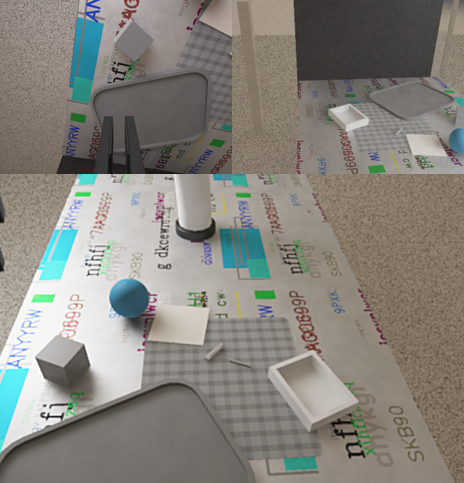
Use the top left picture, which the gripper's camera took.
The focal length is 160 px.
For the fingertips to be even with the tray, the arm must advance 0.218 m.
For the tool tip to get to the cube @ 132,40, move it 0.024 m to the right, 0.037 m up and 0.170 m forward.
To reach the tray, the hand has to go right.
